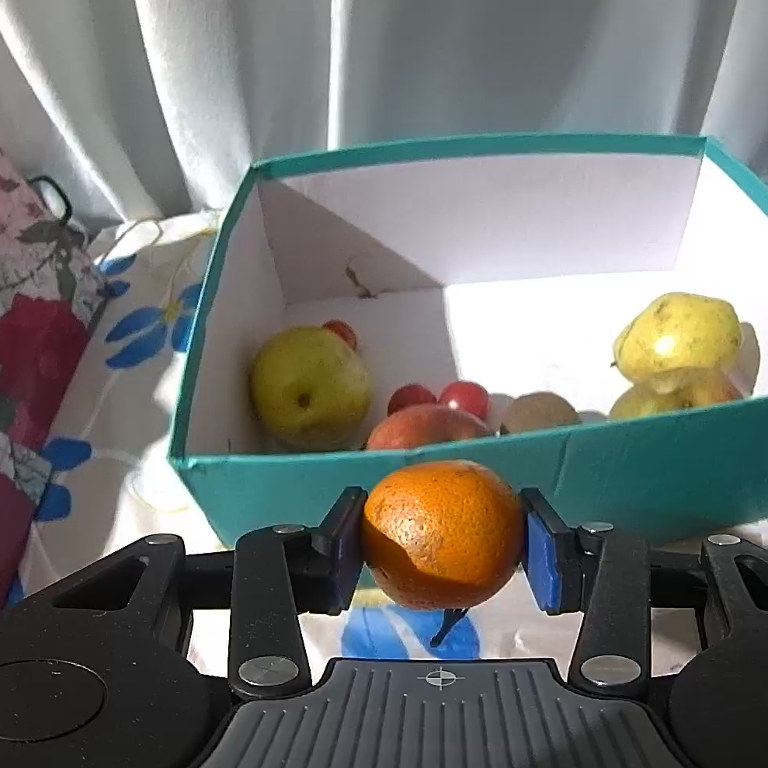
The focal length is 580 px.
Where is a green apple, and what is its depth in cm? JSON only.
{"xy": [310, 386], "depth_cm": 26.6}
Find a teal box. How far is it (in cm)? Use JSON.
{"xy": [593, 471], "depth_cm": 18.8}
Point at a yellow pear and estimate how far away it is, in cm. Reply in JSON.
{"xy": [679, 335], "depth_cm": 28.1}
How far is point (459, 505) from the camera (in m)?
0.12
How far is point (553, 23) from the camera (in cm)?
40.1
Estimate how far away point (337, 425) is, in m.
0.28
